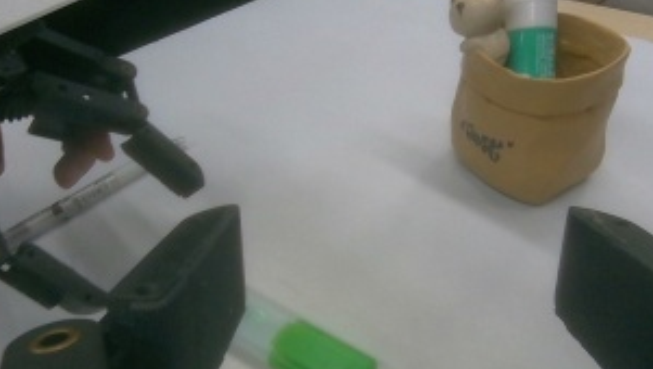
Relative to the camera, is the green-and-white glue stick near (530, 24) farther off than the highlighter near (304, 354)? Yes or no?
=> yes
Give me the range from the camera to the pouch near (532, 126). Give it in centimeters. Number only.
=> 21.8
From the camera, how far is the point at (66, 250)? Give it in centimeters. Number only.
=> 28.3
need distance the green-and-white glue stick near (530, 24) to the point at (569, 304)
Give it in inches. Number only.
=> 7.1
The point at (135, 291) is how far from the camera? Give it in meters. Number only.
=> 0.069
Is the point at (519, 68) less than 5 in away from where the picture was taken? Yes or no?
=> no
